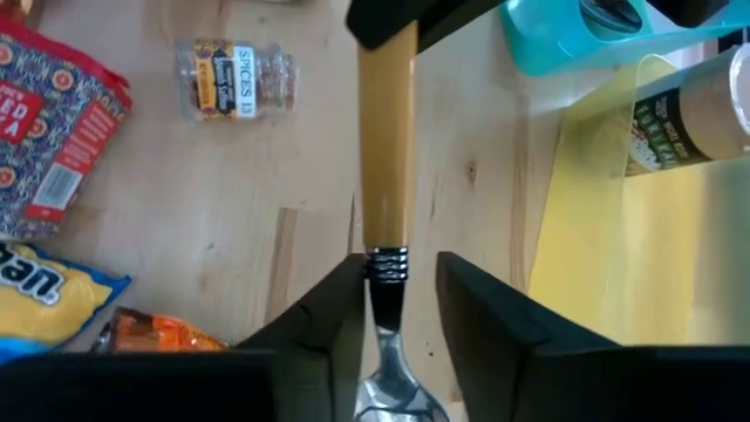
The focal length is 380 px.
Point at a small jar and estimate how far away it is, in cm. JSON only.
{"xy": [238, 77], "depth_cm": 18.5}
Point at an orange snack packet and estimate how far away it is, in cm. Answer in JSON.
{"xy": [138, 332], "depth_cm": 17.4}
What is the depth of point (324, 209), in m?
0.232
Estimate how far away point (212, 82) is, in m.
0.182
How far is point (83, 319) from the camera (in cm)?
17.2
